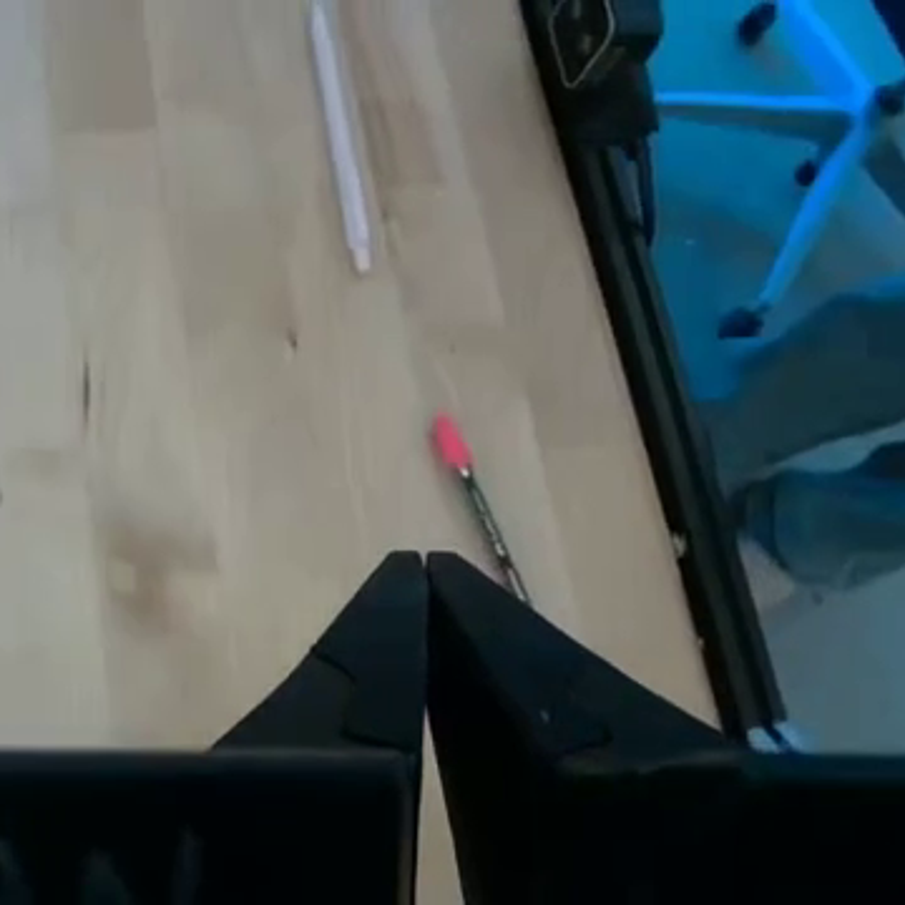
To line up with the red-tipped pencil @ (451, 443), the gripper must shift right.
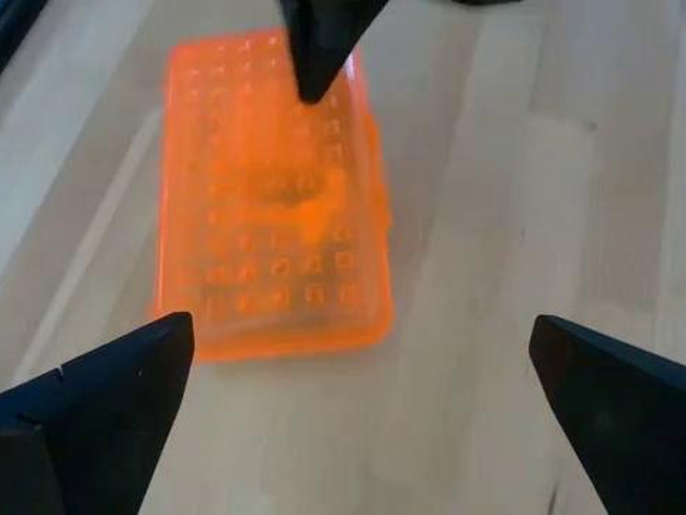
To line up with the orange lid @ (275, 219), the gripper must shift left.
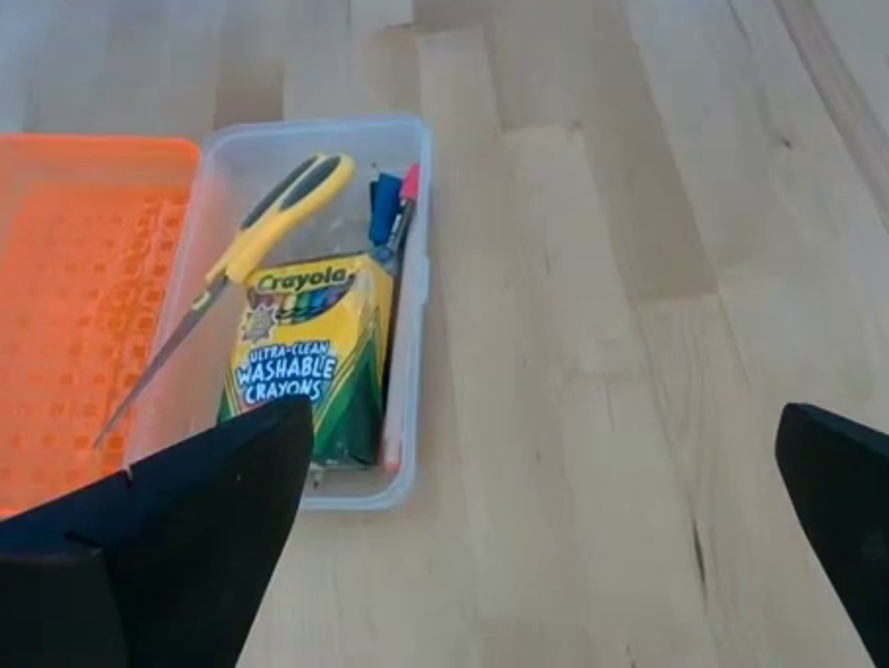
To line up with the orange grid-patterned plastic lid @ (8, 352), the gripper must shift left.
